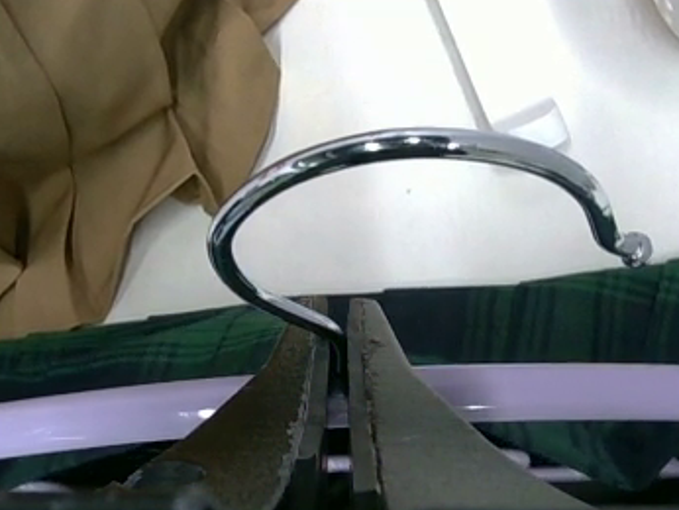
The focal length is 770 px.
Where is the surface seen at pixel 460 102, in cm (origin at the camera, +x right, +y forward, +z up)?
(5.2, 35.8, 7.0)

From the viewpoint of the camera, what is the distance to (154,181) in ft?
1.191

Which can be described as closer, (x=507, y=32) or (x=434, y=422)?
(x=434, y=422)

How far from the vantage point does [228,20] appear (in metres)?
0.363

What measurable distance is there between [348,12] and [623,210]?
0.164 m

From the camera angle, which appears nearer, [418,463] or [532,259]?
[418,463]

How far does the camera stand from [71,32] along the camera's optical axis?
0.285 metres

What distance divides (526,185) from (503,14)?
3.24 inches

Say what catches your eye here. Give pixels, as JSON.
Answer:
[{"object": "metal hook", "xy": [391, 144]}]

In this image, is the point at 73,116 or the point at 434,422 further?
the point at 73,116

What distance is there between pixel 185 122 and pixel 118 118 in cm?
3.6

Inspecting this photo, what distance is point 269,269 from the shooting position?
0.351 meters

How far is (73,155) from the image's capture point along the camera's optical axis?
0.350m

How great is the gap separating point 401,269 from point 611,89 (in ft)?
0.390

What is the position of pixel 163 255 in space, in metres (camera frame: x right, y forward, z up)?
(-0.084, 0.365, 0.002)

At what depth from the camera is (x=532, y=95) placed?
33.8cm

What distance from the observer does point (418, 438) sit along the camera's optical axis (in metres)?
0.083

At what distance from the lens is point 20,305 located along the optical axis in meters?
0.365
